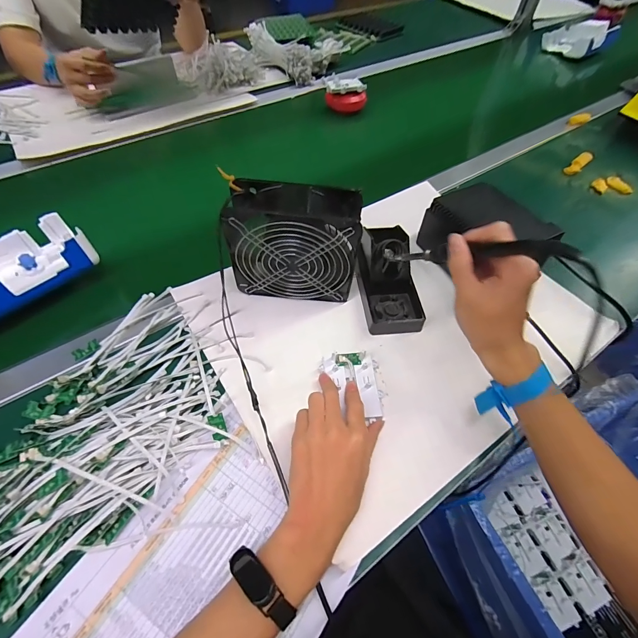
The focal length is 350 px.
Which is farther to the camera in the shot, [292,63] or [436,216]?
[292,63]

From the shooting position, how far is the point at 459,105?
130.8cm

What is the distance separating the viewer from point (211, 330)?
1.453 feet

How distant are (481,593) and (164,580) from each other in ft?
1.502

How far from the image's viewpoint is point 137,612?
0.952 feet

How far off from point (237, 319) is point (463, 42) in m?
1.319

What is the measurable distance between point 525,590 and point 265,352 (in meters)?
0.447

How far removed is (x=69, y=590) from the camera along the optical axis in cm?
29.6

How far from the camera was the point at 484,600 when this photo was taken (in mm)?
505

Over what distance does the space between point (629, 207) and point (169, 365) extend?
2.602 ft

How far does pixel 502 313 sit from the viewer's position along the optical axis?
315 mm

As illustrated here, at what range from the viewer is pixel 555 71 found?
0.996 metres

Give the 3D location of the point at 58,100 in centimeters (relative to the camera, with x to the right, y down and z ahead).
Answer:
(-55.0, -46.3, 73.5)

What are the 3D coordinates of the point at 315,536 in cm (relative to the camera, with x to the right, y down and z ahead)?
(-0.3, 18.0, 28.7)

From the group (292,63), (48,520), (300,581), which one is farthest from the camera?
(292,63)

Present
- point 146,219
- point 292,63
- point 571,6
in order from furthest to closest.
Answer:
point 571,6
point 146,219
point 292,63

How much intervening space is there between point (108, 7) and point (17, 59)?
365 mm

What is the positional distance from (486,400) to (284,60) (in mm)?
856

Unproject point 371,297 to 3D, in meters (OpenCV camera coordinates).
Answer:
(0.072, -0.029, 0.477)

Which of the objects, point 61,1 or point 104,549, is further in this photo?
point 61,1

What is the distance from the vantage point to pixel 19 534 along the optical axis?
299mm

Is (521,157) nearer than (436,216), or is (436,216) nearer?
(436,216)

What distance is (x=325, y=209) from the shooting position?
0.388 m
